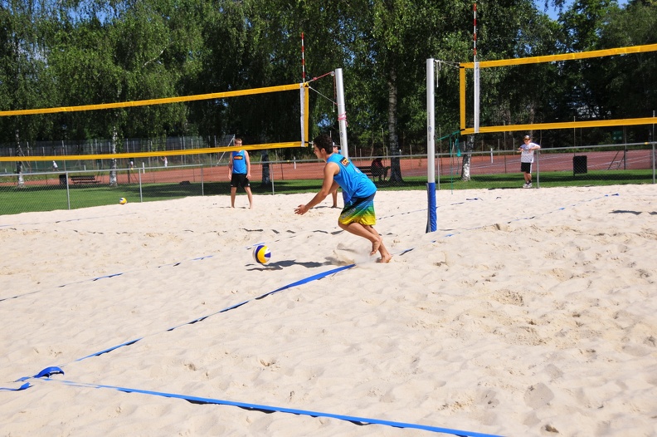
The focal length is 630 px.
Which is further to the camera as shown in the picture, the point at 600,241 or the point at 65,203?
the point at 65,203

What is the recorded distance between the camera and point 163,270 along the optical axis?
6.57 metres

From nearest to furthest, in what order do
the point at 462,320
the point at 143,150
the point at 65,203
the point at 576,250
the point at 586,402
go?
the point at 586,402, the point at 462,320, the point at 576,250, the point at 65,203, the point at 143,150

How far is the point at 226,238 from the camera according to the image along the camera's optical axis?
8.37m

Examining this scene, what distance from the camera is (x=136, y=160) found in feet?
123

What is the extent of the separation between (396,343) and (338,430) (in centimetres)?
112

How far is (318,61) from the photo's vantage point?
17.8 metres

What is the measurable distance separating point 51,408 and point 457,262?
344cm

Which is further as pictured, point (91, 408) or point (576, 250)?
point (576, 250)

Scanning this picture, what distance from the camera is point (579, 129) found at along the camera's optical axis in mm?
35312

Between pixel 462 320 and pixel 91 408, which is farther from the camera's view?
pixel 462 320

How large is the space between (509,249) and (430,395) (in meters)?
3.03

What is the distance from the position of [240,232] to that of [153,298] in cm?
334

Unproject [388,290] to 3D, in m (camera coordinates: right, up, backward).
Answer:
(0.46, -0.55, -4.86)

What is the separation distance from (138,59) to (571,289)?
24721 mm

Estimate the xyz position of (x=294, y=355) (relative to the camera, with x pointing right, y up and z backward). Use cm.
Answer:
(-20, -79, -366)

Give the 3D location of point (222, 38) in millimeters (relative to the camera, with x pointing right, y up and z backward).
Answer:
(-3678, 6246, -21938)

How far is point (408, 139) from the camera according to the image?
46.0 meters

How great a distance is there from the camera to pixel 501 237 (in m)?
6.20

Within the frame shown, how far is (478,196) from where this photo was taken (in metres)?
12.2

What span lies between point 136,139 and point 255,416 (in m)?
33.6

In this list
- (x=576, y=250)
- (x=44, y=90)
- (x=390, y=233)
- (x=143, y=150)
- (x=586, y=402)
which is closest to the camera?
(x=586, y=402)

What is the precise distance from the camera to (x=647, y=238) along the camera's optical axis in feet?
18.5
